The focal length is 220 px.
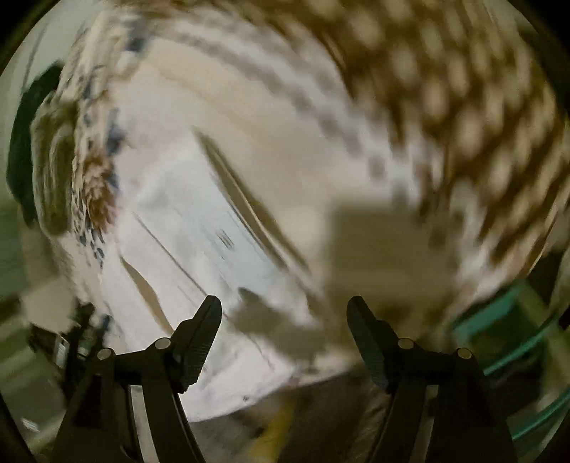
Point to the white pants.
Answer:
(200, 228)

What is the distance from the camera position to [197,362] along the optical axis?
71mm

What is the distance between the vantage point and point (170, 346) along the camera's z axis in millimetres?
65

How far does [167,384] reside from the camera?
0.154 ft

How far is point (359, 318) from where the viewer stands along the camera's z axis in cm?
8.7

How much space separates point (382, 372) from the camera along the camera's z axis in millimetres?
60

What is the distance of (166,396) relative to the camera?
0.138 ft

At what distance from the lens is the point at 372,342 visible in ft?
0.24

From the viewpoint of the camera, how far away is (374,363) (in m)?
0.07
